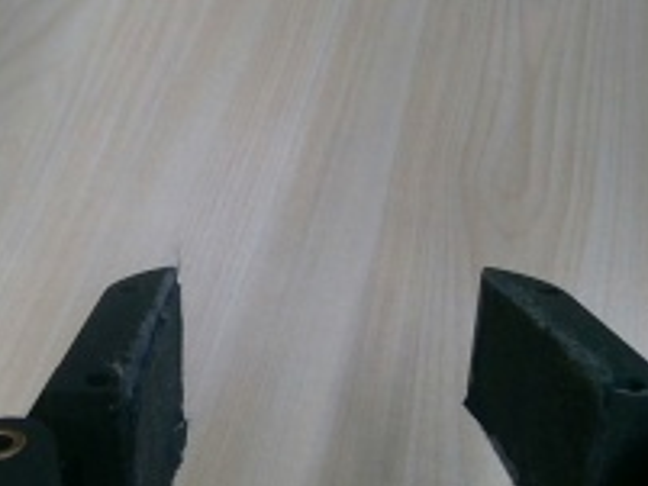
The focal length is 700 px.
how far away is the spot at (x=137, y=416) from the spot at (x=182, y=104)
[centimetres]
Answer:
17.9 centimetres
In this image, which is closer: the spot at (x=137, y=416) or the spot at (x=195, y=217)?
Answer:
the spot at (x=137, y=416)
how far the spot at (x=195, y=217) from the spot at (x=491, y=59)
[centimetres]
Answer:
11.6 centimetres
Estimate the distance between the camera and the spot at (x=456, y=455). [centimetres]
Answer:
16.4 centimetres
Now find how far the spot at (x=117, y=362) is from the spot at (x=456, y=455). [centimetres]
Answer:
10.9 centimetres
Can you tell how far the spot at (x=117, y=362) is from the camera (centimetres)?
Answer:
7.6 centimetres
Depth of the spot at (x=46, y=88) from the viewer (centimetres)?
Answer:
24.6 centimetres
